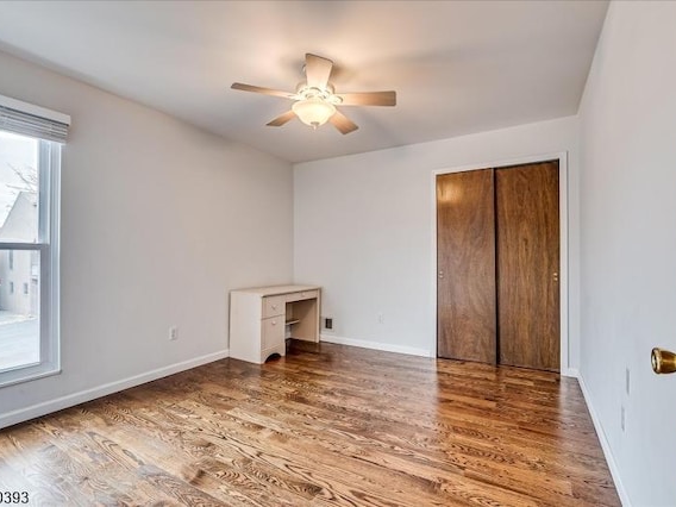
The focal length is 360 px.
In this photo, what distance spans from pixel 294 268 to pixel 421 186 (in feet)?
6.69

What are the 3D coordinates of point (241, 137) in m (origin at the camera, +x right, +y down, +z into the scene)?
(-1.04, -1.25, 3.87)

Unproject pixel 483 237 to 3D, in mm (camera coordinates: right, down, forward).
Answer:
(1489, -165, 3606)

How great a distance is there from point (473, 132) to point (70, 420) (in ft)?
13.5

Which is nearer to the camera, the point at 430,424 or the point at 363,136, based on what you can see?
the point at 430,424

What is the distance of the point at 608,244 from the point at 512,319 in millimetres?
1768

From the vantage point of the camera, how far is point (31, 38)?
2157mm

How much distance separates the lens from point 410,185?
13.2 feet

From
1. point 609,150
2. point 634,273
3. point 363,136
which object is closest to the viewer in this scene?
point 634,273

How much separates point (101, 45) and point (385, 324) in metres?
3.52

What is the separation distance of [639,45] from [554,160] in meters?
2.18

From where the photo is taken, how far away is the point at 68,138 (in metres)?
2.61

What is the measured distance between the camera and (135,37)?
2.13 meters

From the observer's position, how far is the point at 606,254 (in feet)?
6.41

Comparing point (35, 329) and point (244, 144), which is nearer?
point (35, 329)

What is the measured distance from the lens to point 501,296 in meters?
3.54

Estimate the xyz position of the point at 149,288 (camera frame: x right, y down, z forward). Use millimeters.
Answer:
(-1648, 306, 3161)

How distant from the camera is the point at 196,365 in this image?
3.55m

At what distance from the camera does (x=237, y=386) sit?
3.03m

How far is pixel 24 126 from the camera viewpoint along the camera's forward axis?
236 centimetres

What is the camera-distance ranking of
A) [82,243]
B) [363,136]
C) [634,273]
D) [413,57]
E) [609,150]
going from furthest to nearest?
[363,136], [82,243], [413,57], [609,150], [634,273]

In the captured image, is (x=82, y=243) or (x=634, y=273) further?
(x=82, y=243)

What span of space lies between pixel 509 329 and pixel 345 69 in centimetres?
281
